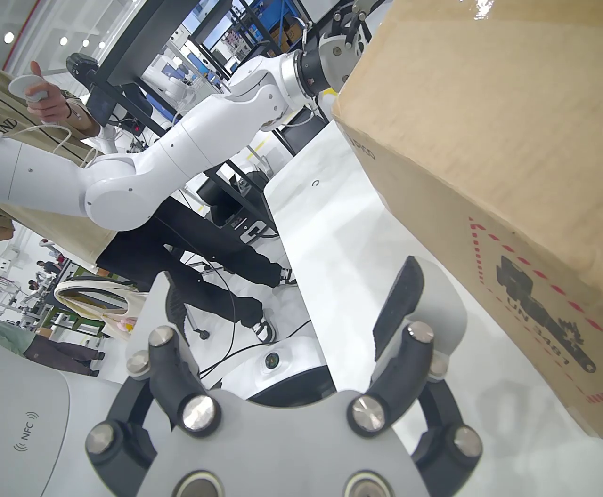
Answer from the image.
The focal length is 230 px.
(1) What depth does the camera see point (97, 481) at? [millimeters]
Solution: The camera sees point (97, 481) at a depth of 213 mm.
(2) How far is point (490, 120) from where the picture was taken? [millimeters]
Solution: From where the picture was taken, point (490, 120) is about 102 mm away.
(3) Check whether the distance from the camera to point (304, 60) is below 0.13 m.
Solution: No
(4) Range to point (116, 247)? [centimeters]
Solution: The range from the camera to point (116, 247) is 73.5 cm.
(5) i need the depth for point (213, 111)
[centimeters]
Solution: Point (213, 111) has a depth from the camera of 35.1 cm.
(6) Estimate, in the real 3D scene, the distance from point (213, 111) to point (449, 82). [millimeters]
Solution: The distance of point (213, 111) from point (449, 82) is about 338 mm.
